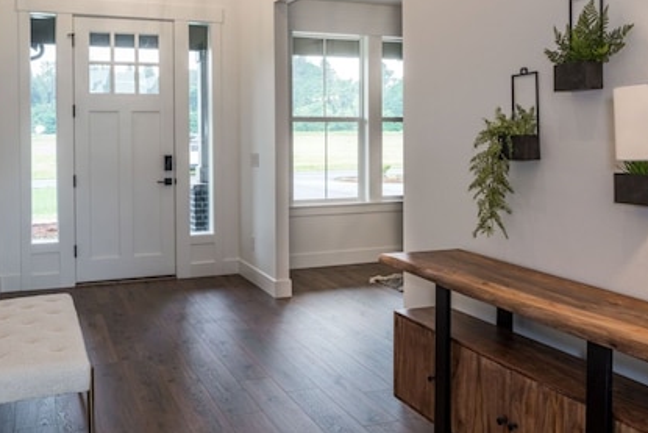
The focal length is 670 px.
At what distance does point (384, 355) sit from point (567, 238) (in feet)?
5.90

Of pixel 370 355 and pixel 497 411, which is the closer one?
pixel 497 411

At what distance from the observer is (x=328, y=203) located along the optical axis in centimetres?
670

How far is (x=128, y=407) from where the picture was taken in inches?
129

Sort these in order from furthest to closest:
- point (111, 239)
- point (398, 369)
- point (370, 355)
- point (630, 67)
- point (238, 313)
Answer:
point (111, 239) > point (238, 313) > point (370, 355) > point (398, 369) > point (630, 67)

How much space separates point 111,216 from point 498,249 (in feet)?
12.9

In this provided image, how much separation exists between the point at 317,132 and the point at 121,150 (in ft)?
6.43

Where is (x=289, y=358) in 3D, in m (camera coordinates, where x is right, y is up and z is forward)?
(-0.20, -0.83, 3.98)

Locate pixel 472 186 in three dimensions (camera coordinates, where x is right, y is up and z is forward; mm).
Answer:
(609, 124, 2768)

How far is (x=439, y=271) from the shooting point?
2.53m

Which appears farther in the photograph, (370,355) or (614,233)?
(370,355)

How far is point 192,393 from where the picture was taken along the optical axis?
11.3 feet

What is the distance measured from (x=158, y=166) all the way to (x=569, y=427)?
180 inches

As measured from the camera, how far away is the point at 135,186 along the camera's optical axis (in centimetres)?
585

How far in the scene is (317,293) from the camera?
5600mm

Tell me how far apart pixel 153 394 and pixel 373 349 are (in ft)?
4.52

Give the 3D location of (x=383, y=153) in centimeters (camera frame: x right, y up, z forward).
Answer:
(61, 65, 691)

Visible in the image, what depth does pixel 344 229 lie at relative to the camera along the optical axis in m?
6.77

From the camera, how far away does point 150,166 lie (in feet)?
19.3

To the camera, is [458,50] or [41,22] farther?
[41,22]

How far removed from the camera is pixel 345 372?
3749 mm

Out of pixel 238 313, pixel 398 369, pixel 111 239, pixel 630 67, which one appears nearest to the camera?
pixel 630 67

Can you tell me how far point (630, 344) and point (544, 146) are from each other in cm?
105
